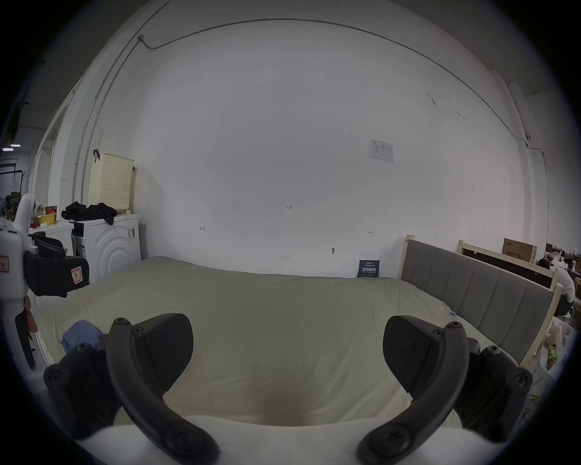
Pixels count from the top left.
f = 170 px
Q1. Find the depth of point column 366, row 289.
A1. ~95.1 centimetres

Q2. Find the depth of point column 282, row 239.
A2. ~118.4 centimetres

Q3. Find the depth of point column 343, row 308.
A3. ~73.8 centimetres

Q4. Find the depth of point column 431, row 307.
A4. ~63.6 centimetres

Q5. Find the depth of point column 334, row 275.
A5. ~121.7 centimetres

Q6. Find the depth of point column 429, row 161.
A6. ~109.9 centimetres

